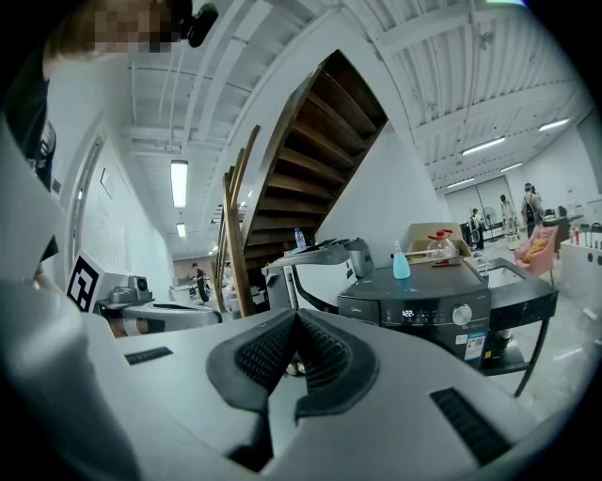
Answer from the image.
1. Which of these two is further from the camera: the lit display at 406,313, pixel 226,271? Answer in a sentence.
Between the lit display at 406,313 and pixel 226,271, the greater distance from the camera belongs to pixel 226,271.
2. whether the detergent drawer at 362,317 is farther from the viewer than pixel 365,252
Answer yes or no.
no
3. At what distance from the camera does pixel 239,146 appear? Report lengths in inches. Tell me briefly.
The distance from the camera to pixel 239,146 is 56 in.
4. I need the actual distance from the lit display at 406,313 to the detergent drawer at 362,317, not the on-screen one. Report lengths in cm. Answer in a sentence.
The detergent drawer at 362,317 lies at a distance from the lit display at 406,313 of about 18 cm.
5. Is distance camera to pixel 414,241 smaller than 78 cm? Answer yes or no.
no
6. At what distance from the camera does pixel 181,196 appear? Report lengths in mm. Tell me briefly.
Pixel 181,196 sits 1767 mm from the camera.
